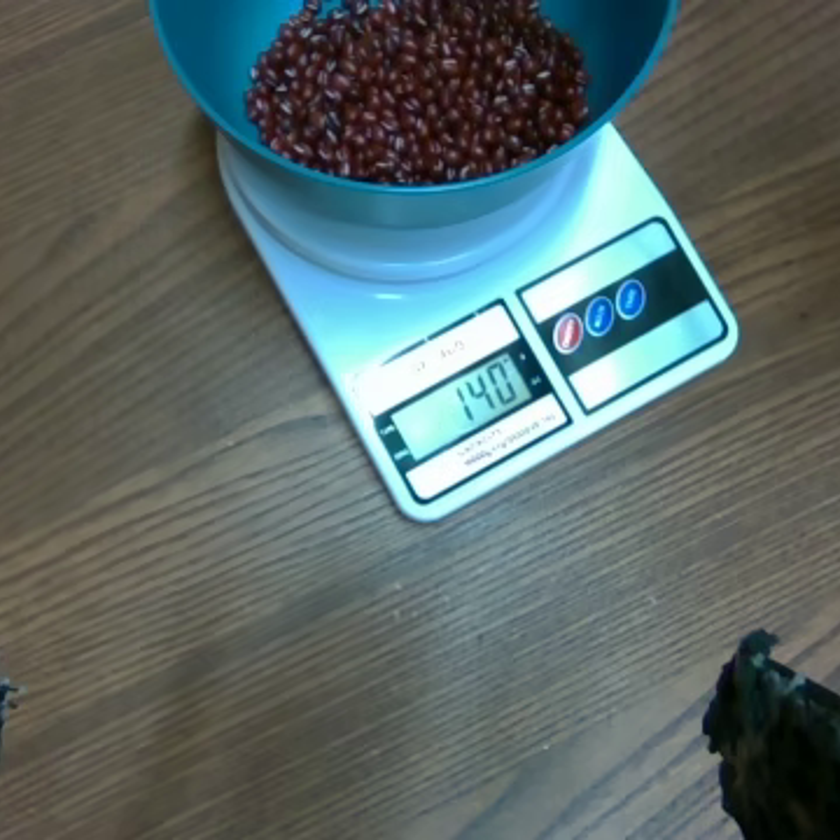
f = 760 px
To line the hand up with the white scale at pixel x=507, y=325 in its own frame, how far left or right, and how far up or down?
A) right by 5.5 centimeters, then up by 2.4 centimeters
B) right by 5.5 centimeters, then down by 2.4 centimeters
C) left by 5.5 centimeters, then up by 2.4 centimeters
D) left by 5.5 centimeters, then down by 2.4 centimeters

B) right by 5.5 centimeters, then down by 2.4 centimeters

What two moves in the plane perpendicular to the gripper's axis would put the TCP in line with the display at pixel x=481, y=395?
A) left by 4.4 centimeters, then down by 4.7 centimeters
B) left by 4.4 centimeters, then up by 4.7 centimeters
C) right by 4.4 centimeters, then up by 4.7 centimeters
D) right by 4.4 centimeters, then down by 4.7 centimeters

D) right by 4.4 centimeters, then down by 4.7 centimeters

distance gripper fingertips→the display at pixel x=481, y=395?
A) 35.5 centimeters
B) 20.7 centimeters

B) 20.7 centimeters

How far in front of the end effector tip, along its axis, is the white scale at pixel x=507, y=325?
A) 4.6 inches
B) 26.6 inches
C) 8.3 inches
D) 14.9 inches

C) 8.3 inches

